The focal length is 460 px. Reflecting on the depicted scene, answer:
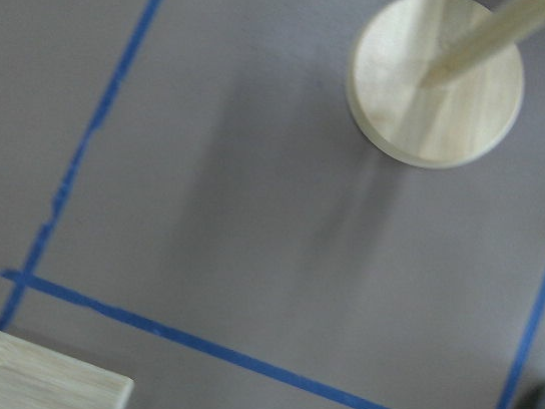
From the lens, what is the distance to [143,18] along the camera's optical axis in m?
0.384

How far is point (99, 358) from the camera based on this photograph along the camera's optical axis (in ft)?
1.178

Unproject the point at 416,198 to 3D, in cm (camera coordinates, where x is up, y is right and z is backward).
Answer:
(0.5, 12.1, -39.1)

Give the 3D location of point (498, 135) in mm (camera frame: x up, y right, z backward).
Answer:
(57, 189, -391)

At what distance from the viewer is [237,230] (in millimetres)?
376

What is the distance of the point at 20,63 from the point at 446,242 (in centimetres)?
37.8

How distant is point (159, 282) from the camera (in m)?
0.368

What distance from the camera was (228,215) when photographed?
377mm

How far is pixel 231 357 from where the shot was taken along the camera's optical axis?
0.368 m

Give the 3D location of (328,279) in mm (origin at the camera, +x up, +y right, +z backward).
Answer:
(-61, 46, -379)

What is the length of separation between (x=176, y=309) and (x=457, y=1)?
0.347m

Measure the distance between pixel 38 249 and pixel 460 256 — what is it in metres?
0.343

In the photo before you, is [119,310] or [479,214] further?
[479,214]

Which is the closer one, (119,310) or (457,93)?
(119,310)

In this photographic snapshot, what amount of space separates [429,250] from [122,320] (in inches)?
10.09

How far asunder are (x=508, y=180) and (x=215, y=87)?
0.855ft

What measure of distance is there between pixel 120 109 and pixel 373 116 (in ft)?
0.675

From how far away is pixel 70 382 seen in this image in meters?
0.342

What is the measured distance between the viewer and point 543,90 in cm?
40.9

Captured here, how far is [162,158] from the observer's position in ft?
1.234
